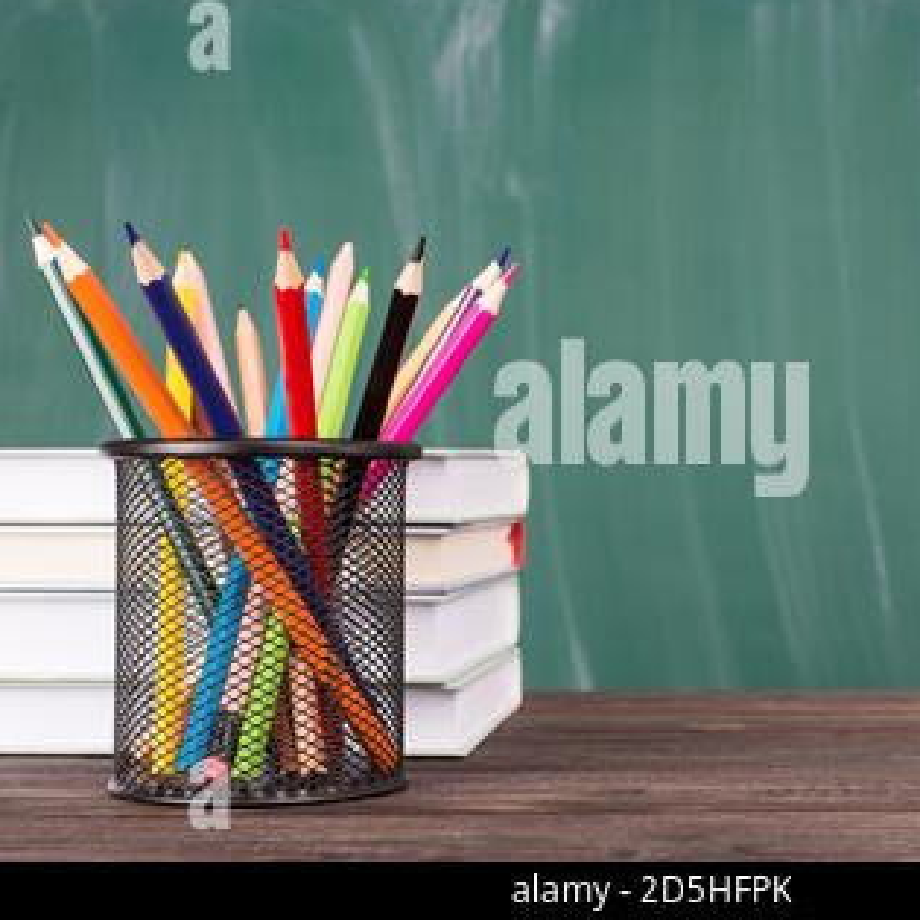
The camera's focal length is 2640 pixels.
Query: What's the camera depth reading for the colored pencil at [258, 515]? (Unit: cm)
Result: About 70.5 cm.
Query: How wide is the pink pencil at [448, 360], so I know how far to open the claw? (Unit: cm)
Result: About 0.7 cm.
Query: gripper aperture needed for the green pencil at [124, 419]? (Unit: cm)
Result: About 0.7 cm.
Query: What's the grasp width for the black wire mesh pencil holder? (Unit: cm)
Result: About 7.7 cm.
